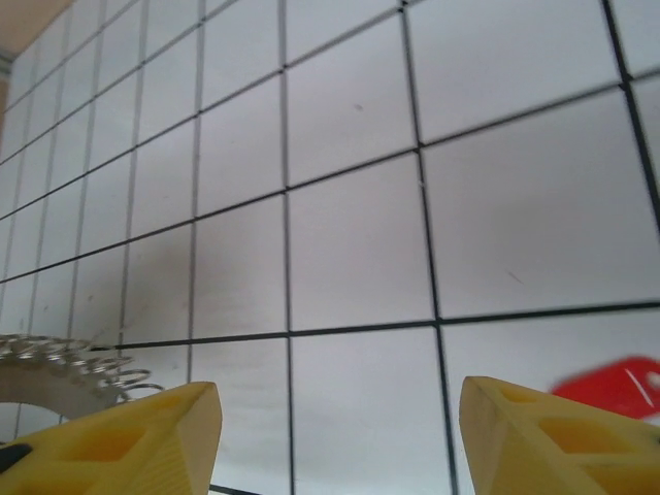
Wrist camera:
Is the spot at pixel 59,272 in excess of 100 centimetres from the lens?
no

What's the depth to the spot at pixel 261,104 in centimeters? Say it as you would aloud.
thirty-two centimetres

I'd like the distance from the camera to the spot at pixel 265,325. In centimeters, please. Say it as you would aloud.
twenty-eight centimetres

